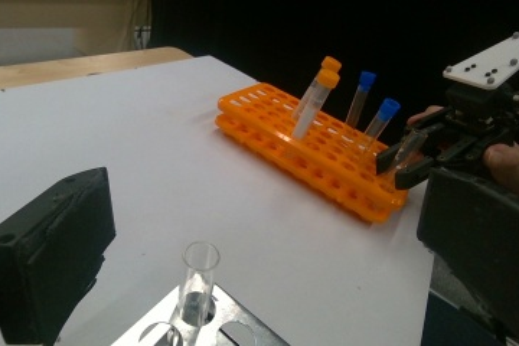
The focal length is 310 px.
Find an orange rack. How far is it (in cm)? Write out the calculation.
Position in the image: (320, 159)
Edges: (230, 95), (404, 200)
Size in the image = √((404 - 230)² + (200 - 95)²) = 203 px
True size ≈ 23.8 cm
Depth = focal length · true size / size in the image = 310 · 23.8 / 203 = 36.3 cm
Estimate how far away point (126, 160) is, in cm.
33.2
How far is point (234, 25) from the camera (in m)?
1.33
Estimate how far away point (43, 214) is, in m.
0.07
